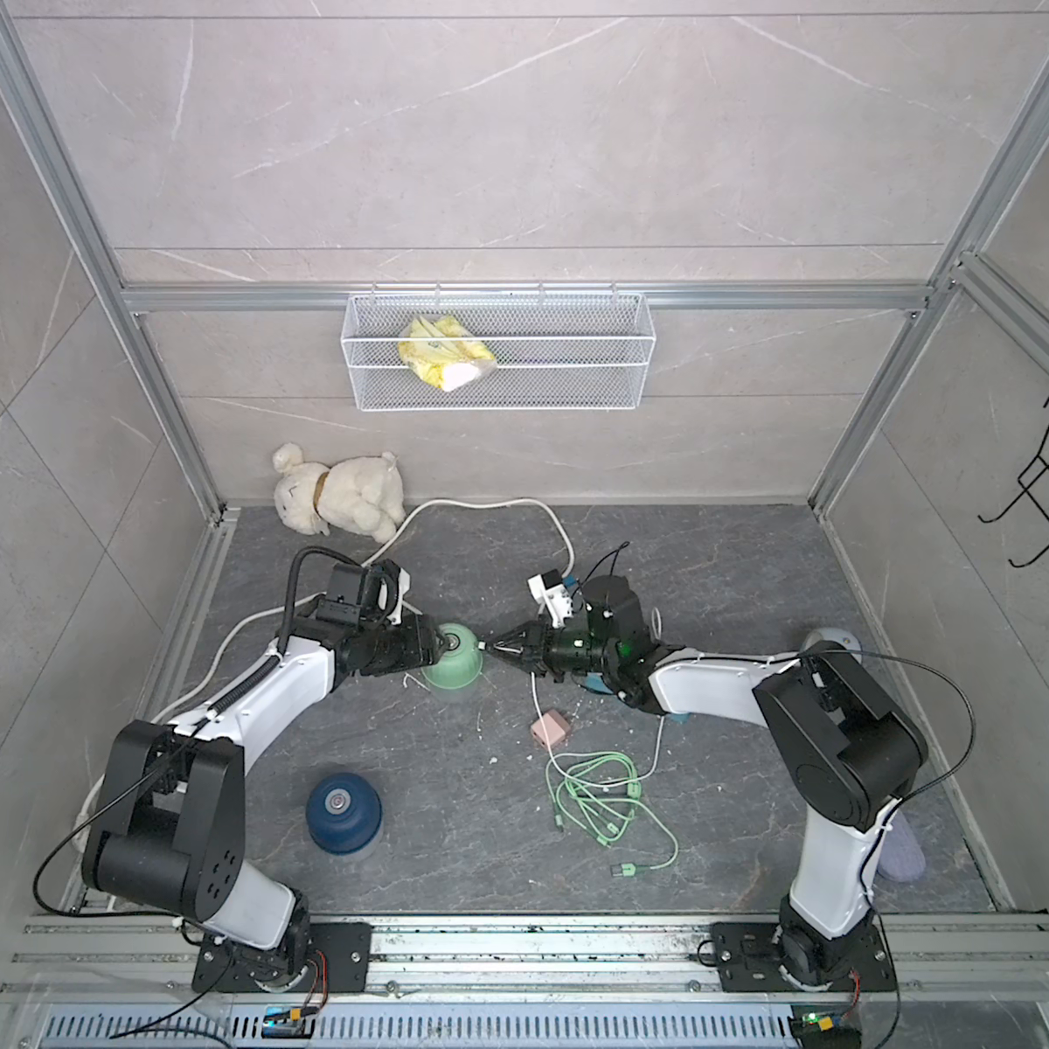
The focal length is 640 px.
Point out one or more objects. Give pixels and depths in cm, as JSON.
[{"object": "green USB cable", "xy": [599, 790], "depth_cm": 88.0}, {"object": "pink USB charger adapter", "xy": [552, 728], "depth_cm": 91.5}, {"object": "aluminium base rail", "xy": [975, 955], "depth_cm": 76.3}, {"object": "white plush teddy bear", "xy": [357, 494], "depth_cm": 111.0}, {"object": "yellow packet in basket", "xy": [440, 349], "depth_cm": 87.0}]
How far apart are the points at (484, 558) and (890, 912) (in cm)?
75.8
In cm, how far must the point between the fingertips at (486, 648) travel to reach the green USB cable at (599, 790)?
25.0
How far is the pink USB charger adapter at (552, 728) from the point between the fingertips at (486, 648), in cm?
15.4
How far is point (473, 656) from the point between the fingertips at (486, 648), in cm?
2.2
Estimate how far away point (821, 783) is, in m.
0.51
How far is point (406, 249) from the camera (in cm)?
90.1
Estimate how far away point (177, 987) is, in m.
0.74
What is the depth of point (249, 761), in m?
0.50
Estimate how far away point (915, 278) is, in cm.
93.1
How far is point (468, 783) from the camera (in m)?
0.89
